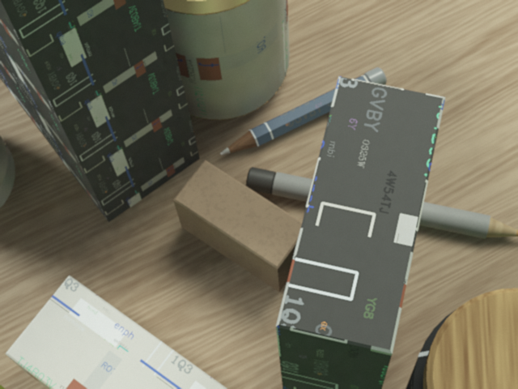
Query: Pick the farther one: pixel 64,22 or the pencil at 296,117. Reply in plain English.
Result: The pencil at 296,117 is the farther one.
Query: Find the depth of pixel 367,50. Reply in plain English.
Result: Depth: 56.6 cm.
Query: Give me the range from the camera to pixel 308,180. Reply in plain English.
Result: Around 52.7 cm.
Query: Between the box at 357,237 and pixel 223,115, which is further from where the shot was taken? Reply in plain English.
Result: Pixel 223,115 is farther.
